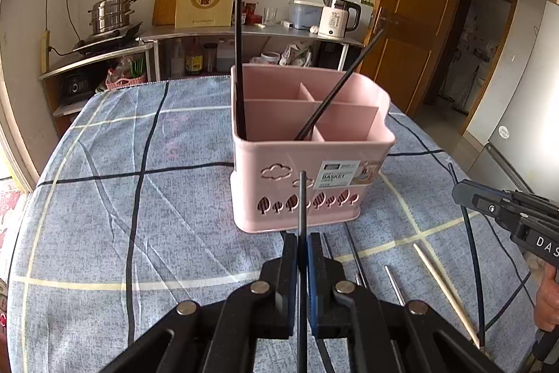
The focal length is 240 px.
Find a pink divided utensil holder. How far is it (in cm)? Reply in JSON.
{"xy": [347, 145], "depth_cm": 18.8}
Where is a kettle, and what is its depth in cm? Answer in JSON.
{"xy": [334, 15], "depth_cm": 100.6}
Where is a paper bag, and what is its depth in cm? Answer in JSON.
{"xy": [210, 6], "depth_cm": 92.6}
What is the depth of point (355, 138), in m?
0.244
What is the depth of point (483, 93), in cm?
203.2
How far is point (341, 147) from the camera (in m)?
0.188
